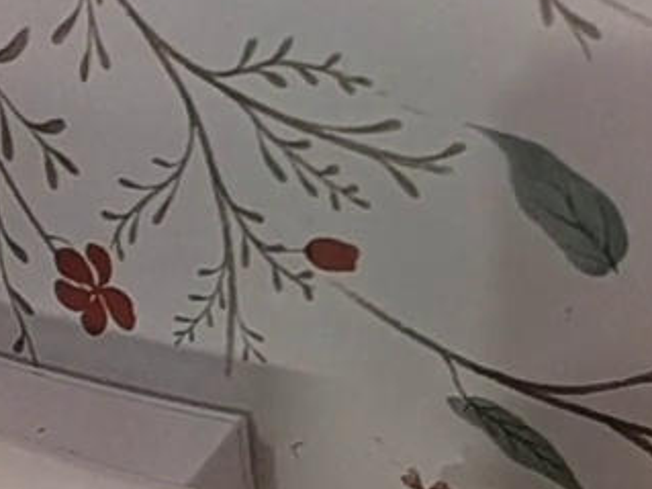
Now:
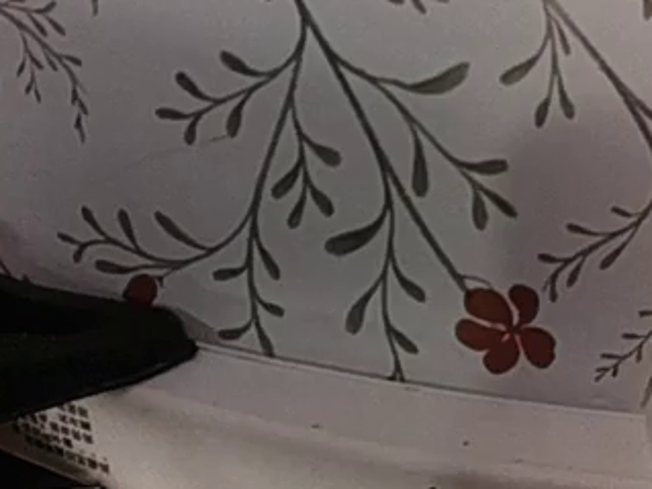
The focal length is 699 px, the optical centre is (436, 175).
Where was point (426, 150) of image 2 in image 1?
[7, 116]
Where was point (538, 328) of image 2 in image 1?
[115, 288]
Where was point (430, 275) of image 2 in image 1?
[27, 237]
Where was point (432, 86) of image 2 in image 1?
[6, 54]
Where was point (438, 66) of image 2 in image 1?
[9, 34]
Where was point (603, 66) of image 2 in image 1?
[130, 11]
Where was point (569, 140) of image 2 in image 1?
[109, 91]
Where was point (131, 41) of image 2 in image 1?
out of view
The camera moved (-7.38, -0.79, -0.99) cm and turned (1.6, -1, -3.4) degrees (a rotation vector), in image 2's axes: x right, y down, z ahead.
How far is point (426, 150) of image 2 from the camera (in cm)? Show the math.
In image 1: (7, 116)
Lens distortion: too large to triangulate
Estimated depth ≈ 12.3 cm
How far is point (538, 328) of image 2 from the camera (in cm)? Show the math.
In image 1: (115, 288)
Lens distortion: too large to triangulate
Estimated depth ≈ 12.3 cm
